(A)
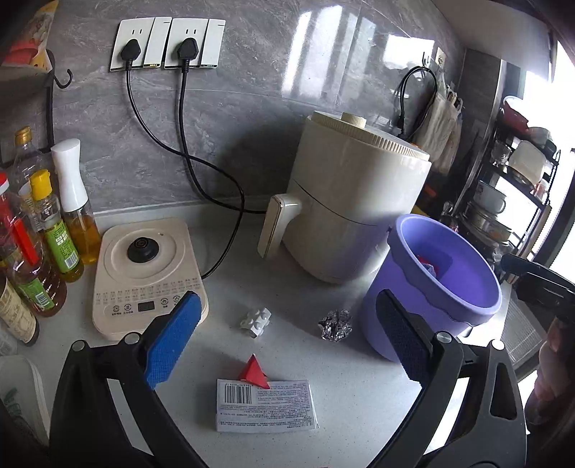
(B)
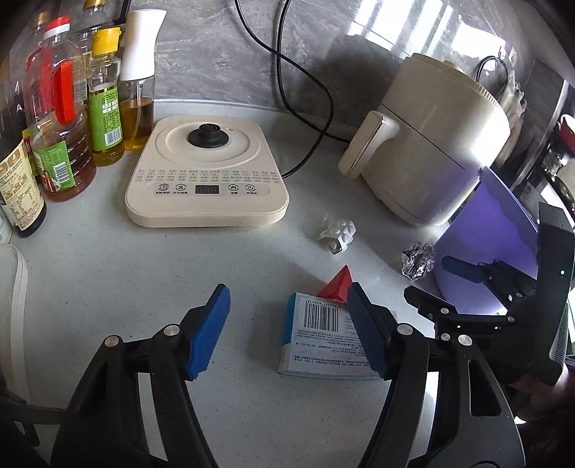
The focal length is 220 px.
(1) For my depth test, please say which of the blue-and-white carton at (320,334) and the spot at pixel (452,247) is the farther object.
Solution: spot at pixel (452,247)
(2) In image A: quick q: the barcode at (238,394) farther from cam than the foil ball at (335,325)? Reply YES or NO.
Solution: NO
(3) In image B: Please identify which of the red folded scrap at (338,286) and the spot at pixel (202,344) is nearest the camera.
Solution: spot at pixel (202,344)
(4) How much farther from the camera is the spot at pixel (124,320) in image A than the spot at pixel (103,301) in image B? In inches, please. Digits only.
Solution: 3.0
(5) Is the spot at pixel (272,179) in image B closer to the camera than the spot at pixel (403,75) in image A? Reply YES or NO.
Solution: YES
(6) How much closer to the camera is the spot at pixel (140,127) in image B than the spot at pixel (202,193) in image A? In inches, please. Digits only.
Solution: 5.8
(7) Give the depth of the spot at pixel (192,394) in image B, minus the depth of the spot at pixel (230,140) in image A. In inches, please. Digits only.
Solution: -10.2
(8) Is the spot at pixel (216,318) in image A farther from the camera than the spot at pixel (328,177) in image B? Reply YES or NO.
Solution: NO
